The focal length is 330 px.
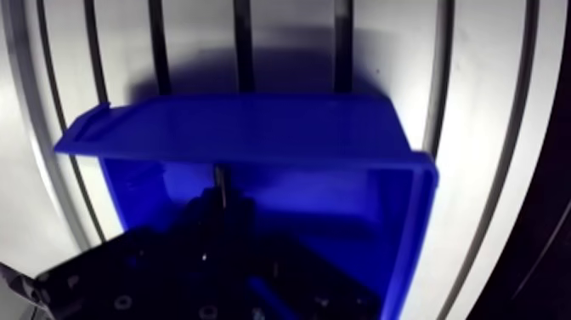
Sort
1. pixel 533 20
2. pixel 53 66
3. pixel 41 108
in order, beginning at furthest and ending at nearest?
pixel 41 108
pixel 53 66
pixel 533 20

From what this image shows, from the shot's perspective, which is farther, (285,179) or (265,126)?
(285,179)

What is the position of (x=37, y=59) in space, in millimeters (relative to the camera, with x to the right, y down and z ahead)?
(-181, -81, 180)

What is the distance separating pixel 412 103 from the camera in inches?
6.08

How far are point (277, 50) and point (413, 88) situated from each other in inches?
2.77

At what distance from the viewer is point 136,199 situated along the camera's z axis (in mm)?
189

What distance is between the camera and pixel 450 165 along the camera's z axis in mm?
166

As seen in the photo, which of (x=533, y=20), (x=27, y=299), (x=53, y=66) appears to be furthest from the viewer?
(x=27, y=299)

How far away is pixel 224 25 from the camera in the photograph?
152mm

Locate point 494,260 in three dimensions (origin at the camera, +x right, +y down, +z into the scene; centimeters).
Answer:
(15.4, 6.6, 19.2)

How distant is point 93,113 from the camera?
14.9cm

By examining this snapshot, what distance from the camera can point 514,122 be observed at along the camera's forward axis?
15.2 centimetres

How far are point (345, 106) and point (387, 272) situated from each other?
3.05 inches

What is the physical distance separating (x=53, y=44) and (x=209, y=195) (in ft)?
0.509

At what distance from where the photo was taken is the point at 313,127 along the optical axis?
121mm

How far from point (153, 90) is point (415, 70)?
0.476 feet

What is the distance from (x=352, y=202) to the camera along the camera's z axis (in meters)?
0.186

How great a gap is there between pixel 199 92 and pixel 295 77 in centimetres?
5.4

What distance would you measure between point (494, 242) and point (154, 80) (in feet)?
0.798

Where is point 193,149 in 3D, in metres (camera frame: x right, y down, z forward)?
(-0.030, -0.007, 0.108)

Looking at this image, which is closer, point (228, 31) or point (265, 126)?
point (265, 126)

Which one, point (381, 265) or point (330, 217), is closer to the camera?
point (381, 265)

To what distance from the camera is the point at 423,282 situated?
212mm
